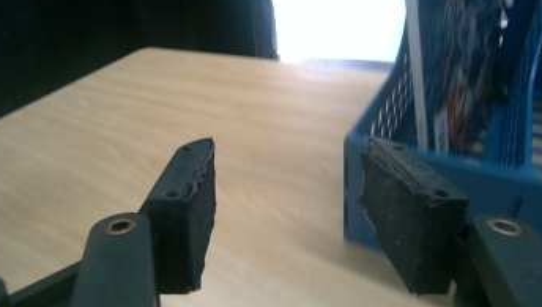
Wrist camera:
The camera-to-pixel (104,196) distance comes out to 31.5 centimeters.
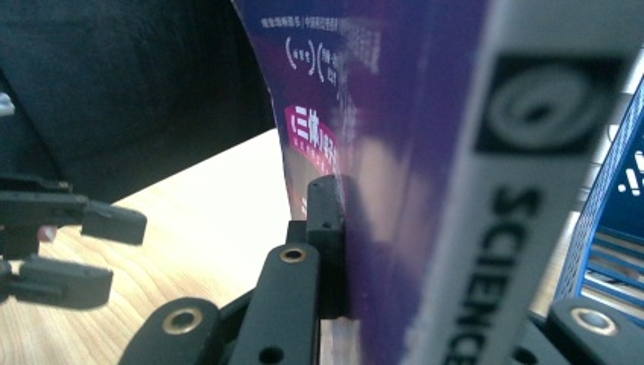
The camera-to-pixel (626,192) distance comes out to 33.8 centimeters.
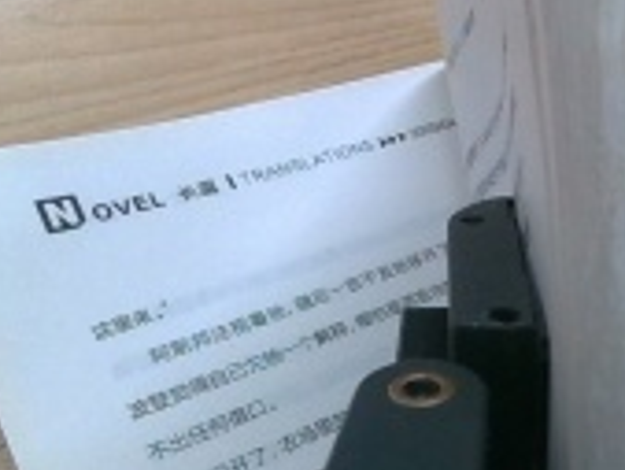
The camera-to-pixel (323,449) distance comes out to 12.4 centimeters.
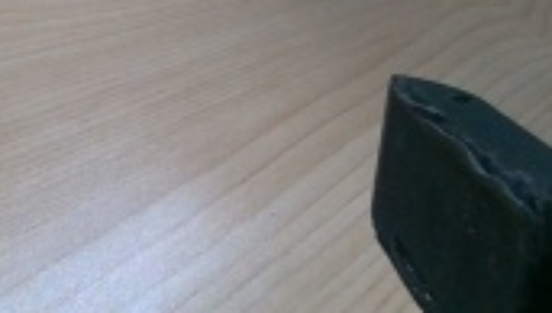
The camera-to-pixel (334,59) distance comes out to 30.6 centimeters.
